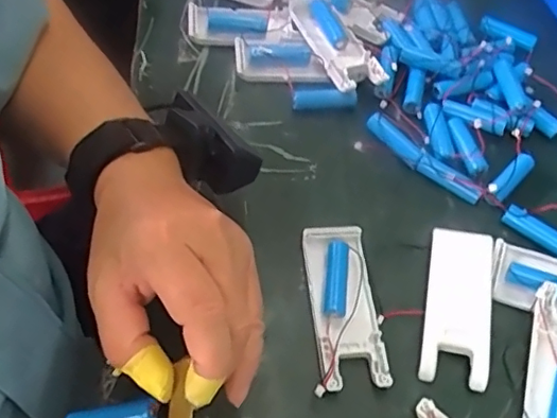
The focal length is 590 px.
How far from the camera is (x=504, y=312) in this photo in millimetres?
389

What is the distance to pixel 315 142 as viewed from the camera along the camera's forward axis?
1.476ft

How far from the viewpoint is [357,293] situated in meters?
0.377

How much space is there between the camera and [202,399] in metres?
0.253

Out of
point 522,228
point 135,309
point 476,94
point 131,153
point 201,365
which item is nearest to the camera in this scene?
point 201,365

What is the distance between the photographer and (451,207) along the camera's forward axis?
1.418 feet

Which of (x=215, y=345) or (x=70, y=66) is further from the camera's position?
(x=70, y=66)

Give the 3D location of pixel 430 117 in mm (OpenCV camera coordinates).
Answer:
(118, -71, 461)

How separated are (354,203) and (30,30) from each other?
9.42 inches

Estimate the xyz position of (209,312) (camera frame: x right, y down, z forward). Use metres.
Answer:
(-0.029, 0.043, 0.247)

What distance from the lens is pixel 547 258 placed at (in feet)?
1.291

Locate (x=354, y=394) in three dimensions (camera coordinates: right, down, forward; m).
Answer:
(0.045, 0.110, 0.351)

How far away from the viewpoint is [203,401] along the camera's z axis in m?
0.253

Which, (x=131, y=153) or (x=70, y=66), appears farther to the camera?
(x=70, y=66)

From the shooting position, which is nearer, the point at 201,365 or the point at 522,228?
the point at 201,365

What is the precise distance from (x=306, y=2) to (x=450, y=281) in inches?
10.42

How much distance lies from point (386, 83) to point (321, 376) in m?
0.237

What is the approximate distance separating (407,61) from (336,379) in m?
0.266

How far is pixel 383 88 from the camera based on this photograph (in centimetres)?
46.9

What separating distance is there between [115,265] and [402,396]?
0.188 m

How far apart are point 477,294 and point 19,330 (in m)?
0.269

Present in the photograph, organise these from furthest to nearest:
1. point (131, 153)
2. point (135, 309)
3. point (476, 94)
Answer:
point (476, 94)
point (131, 153)
point (135, 309)

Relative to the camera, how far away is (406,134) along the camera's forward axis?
0.451 metres
